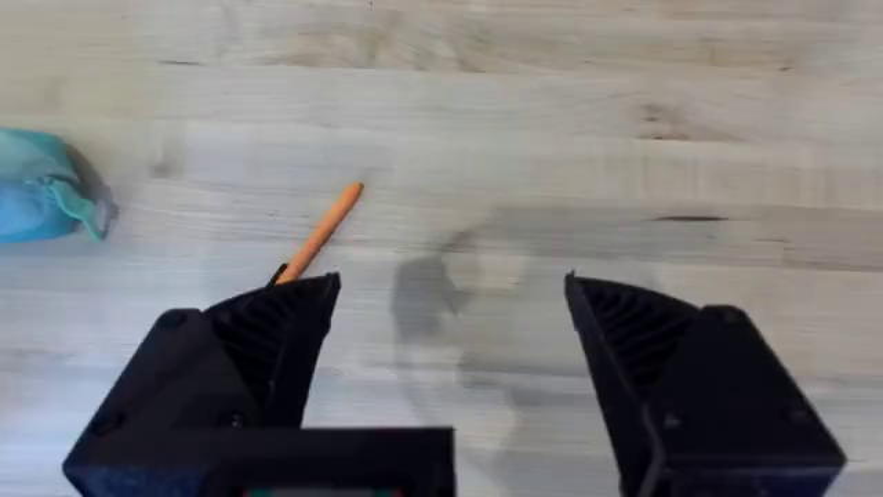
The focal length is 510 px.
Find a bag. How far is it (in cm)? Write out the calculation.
Position in the image: (44, 206)
Edges: (50, 135), (50, 238)
Span in pixels = 238 − 135 = 103 px
Real span ≈ 7.6 cm
Depth = focal length × real span ÷ span in pixels = 510 × 7.6 ÷ 103 = 37.6 cm
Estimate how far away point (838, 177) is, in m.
0.372
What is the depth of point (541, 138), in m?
0.380
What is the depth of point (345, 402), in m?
0.381
